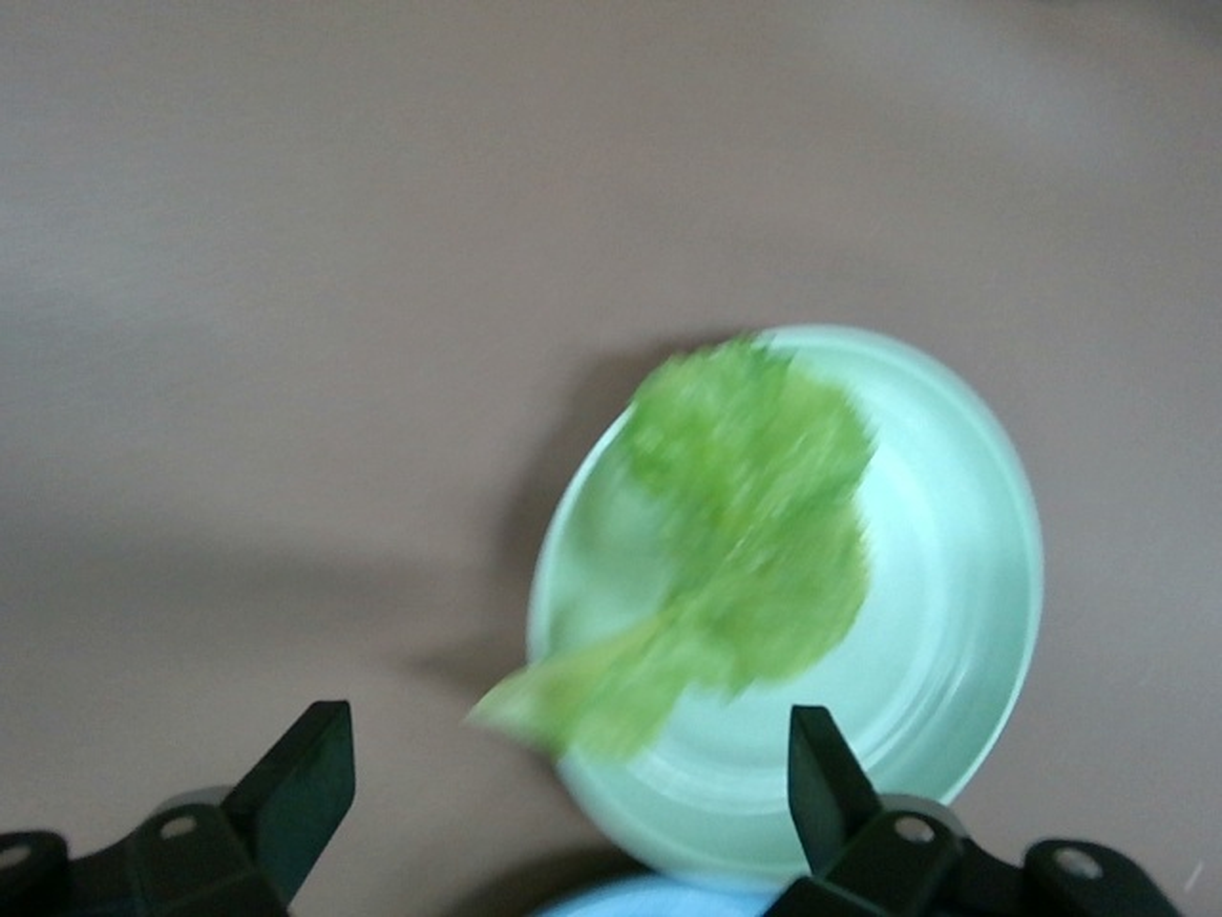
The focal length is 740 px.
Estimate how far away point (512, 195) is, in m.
0.253
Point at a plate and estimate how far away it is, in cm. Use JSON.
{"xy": [923, 679], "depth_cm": 30.0}
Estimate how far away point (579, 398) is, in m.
0.264
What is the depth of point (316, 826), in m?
0.133
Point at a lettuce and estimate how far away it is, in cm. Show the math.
Pixel: (749, 449)
Edge pixels: (615, 758), (811, 377)
Apparent size = √((811 − 615)² + (758 − 377)²) = 428 px
Actual size ≈ 14.5 cm
Distance from the camera = focal length × actual size / apparent size = 740 × 14.5 / 428 = 25.1 cm
